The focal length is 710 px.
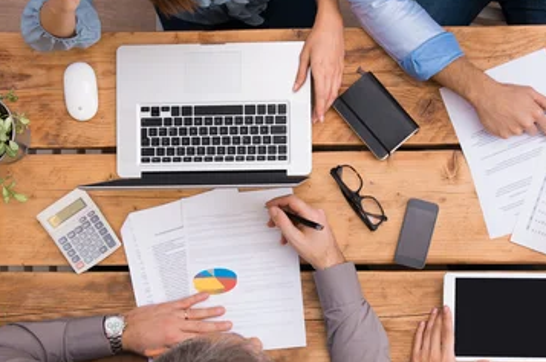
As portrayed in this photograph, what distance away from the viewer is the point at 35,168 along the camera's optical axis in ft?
5.13

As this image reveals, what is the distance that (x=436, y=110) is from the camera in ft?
4.78

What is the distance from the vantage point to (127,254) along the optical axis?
4.95ft

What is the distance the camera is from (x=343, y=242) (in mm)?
1440

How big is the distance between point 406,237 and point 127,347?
61 centimetres

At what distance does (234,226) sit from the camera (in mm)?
1477

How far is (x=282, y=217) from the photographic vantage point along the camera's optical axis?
1.41 meters

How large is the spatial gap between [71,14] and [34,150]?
30 centimetres

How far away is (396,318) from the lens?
1410 mm

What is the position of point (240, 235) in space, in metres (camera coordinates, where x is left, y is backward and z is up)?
(0.06, -1.47, -0.11)

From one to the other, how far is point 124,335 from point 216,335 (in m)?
0.19

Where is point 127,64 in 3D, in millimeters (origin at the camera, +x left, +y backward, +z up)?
(302, -1552, 243)

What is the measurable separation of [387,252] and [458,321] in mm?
196

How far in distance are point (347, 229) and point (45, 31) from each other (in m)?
0.74

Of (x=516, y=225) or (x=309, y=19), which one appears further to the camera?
(x=309, y=19)

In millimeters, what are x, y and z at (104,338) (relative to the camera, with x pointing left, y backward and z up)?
(336, -1456, -317)

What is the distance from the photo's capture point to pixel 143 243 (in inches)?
59.1

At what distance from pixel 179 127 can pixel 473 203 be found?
0.62 meters

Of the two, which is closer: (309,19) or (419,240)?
(419,240)

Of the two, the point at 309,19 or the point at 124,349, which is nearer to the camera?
the point at 124,349

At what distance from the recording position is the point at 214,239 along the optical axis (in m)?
1.48
